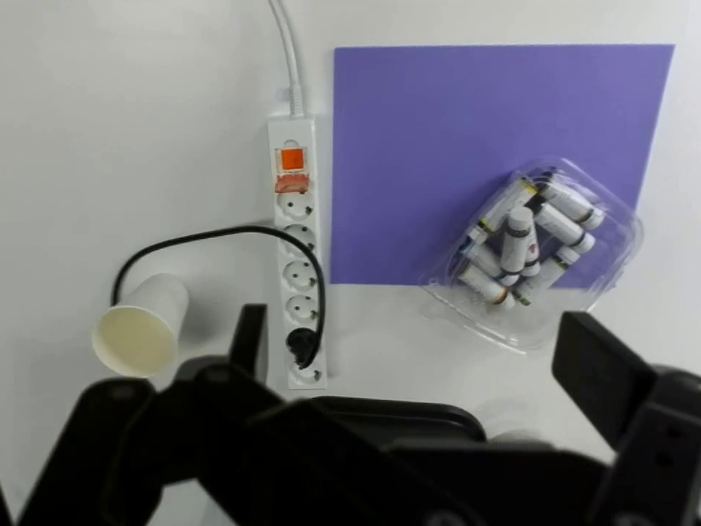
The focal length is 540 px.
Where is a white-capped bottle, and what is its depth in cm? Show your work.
Pixel: (556, 265)
Edges: (517, 301), (573, 250)
Span in the image = √((573 - 517)² + (301 - 250)²) = 76 px
Real span ≈ 8.0 cm
Depth = focal length × real span / span in the image = 540 × 8.0 / 76 = 56.8 cm
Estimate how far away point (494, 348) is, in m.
0.662
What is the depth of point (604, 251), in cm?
60.2
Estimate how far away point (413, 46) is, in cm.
52.3
